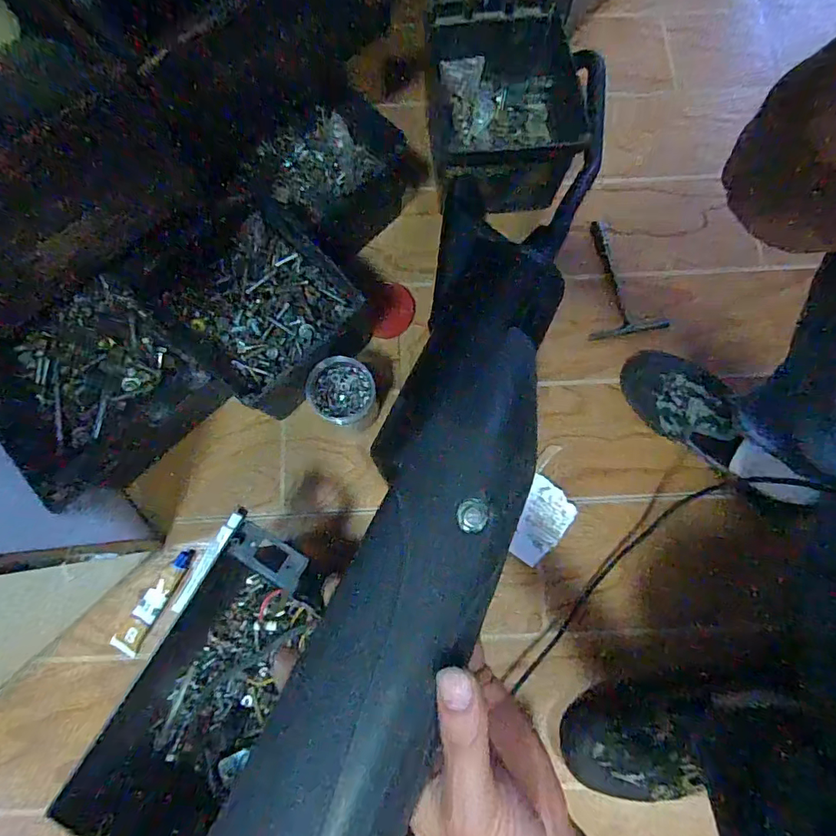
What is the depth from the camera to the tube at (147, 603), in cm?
55.5
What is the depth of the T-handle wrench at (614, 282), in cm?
64.6
